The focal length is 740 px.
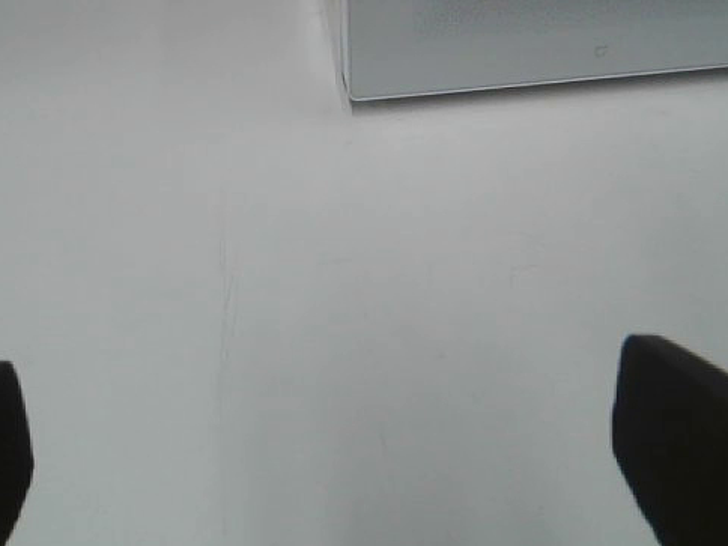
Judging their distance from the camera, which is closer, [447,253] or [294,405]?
[294,405]

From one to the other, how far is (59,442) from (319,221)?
198 mm

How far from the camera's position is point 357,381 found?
410mm

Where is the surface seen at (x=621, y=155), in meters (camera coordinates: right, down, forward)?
(0.172, -0.079, 0.505)

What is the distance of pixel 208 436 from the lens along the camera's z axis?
1.288 ft

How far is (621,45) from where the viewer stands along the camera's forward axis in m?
0.511

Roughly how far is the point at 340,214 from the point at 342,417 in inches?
5.55

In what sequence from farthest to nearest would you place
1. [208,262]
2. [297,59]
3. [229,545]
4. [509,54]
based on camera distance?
[297,59] → [509,54] → [208,262] → [229,545]

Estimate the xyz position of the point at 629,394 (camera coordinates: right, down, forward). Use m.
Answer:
(0.041, 0.019, 0.121)

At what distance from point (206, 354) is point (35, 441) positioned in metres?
0.098

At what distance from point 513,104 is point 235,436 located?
308mm

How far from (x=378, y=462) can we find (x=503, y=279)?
0.444 feet

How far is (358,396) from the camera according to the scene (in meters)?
0.405

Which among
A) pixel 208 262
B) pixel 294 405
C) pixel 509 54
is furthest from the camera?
pixel 509 54

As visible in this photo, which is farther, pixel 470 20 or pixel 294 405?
pixel 470 20

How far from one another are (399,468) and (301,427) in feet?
0.179

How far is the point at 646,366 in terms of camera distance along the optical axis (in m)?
0.115

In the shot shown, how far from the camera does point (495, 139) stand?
1.697 ft

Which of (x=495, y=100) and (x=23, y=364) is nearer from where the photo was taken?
(x=23, y=364)

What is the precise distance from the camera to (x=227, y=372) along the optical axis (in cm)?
41.4

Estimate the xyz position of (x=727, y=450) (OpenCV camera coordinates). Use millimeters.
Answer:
(45, 22, 97)

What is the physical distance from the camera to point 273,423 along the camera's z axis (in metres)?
0.397

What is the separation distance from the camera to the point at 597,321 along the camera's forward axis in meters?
0.431
